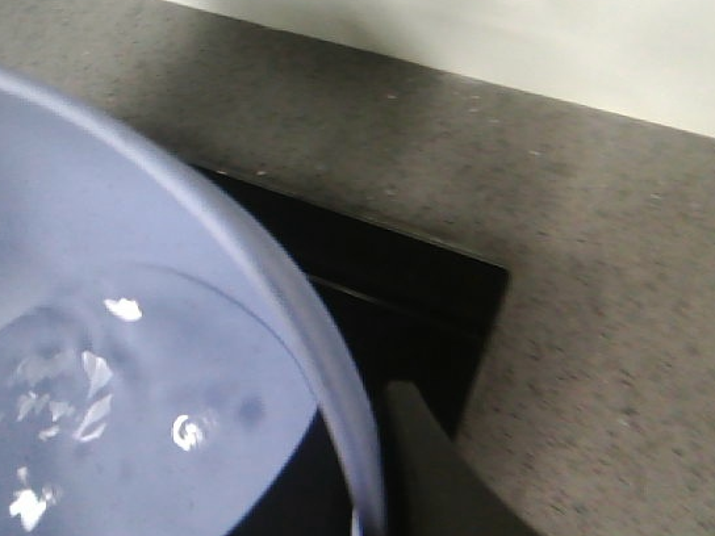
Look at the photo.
What's the spatial distance between the point at column 647, row 12 and the point at column 465, row 346 in cm? Tell me briefly.
Around 18.2 centimeters, point to point.
Does the camera see the point at column 663, row 331 at a greater distance than the point at column 19, row 473? (Y/N)
Y
Depth reading at the point at column 647, row 12 in cm? Tell me briefly.
Depth: 30.2 centimeters.
How far would I have to move to get from the point at column 297, row 1 to the point at column 82, row 170 in a straight line in cm? Tell me briefly.
Around 29.1 centimeters, point to point.
I'd like the distance from the camera to the point at column 82, row 170. Use cm. Answer in a sentence.
That's 12.7 centimeters.
Which is nearer to us in this shot, the point at column 297, row 1 or the point at column 465, row 346? Answer in a sentence.
The nearer one is the point at column 465, row 346.
The point at column 486, row 227 is how far from the camera in cm? Tell me briefly.
Around 35.3 centimeters.
